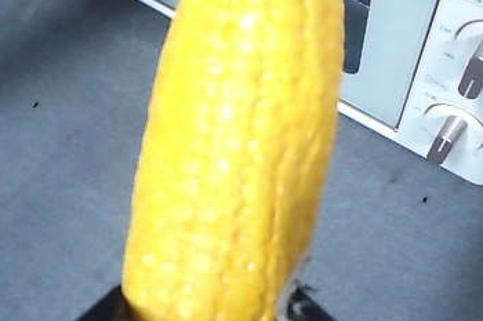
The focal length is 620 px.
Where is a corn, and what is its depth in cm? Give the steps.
Pixel: (238, 171)
Opposite edges: (135, 178), (316, 211)
Size in the image = √((316 - 135)² + (211 - 178)²) = 184 px
Physical size ≈ 3.5 cm
Depth = focal length × physical size / size in the image = 620 × 3.5 / 184 = 11.8 cm
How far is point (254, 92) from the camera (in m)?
0.11
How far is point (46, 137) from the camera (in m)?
0.48
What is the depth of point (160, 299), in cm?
11.3
